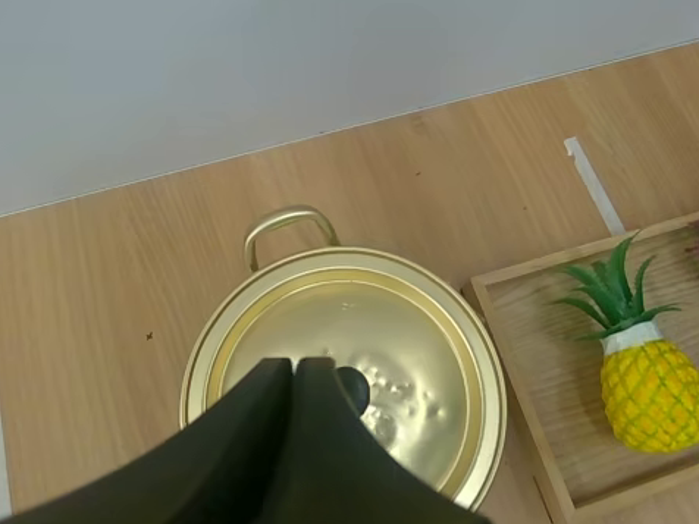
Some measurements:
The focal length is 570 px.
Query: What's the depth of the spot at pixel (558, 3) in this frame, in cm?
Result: About 38cm
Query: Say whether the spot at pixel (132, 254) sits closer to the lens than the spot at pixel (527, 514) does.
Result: No
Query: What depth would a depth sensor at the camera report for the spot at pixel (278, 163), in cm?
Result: About 44cm
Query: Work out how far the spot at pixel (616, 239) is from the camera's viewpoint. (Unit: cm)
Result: About 39cm
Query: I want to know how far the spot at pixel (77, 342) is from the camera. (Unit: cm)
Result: About 38cm
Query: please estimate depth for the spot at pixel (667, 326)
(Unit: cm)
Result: About 39cm
